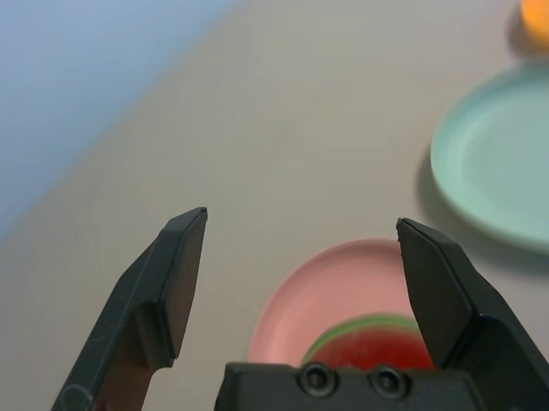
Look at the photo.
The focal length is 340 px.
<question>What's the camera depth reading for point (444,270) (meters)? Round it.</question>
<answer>I'd estimate 0.09m.</answer>
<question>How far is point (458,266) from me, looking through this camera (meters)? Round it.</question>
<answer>Its depth is about 0.09m.</answer>
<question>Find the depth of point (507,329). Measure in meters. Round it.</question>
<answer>I'd say 0.07m.</answer>
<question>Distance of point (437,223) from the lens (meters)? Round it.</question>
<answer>It's about 0.29m away.</answer>
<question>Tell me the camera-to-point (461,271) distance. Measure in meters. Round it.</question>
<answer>That's 0.09m.</answer>
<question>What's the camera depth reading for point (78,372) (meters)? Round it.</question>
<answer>Approximately 0.06m.</answer>
